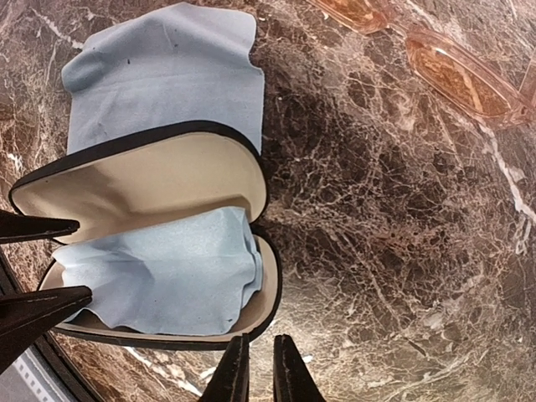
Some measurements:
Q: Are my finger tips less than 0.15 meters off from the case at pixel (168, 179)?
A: Yes.
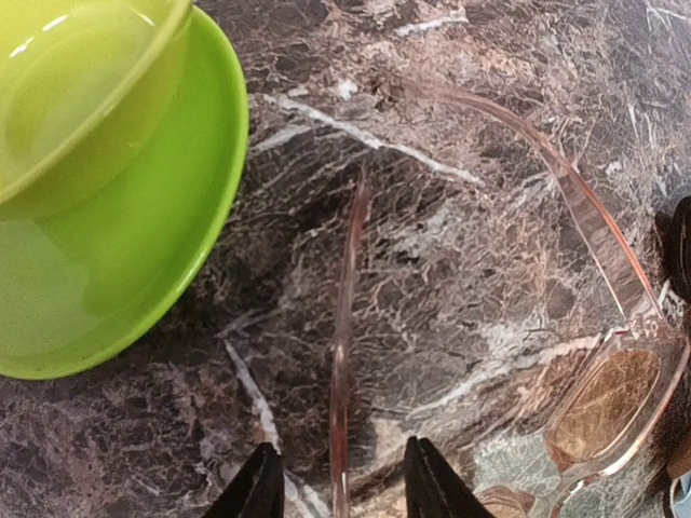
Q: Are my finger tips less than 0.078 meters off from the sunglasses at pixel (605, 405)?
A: No.
